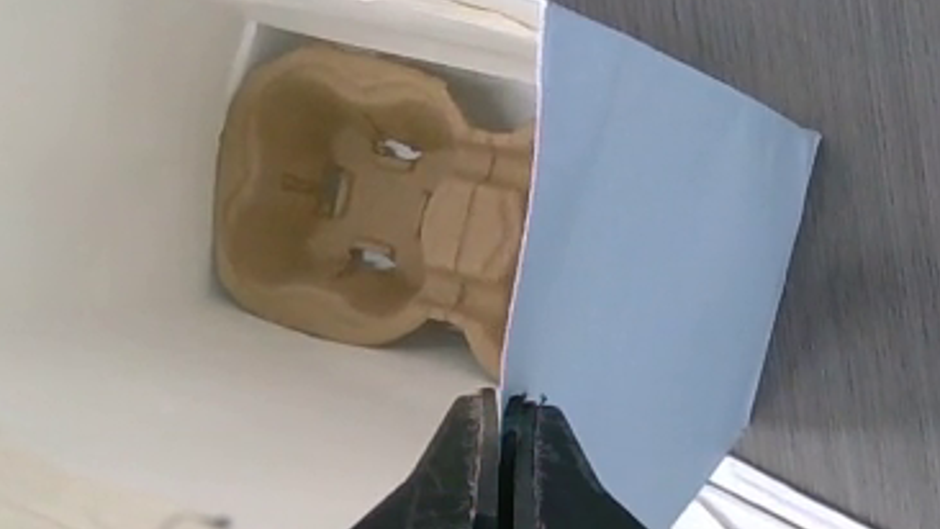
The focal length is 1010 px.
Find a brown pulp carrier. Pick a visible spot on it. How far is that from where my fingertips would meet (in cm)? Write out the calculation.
Where the fingertips would meet: pixel (514, 429), depth ~ 14.9 cm
Brown pulp carrier: pixel (363, 204), depth ~ 36.6 cm
Ahead = object depth - fingertip depth = 36.6 - 14.9 = 21.7 cm
Right of the fingertips ~ -5.9 cm
Down from the fingertips ~ -5.5 cm
Distance = sqrt(ahead**2 + right**2 + down**2) = sqrt(21.7**2 + (-5.9)**2 + (-5.5)**2) = 23.2 cm
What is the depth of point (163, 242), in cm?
34.0
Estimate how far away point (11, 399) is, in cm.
25.3
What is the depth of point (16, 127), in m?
0.279
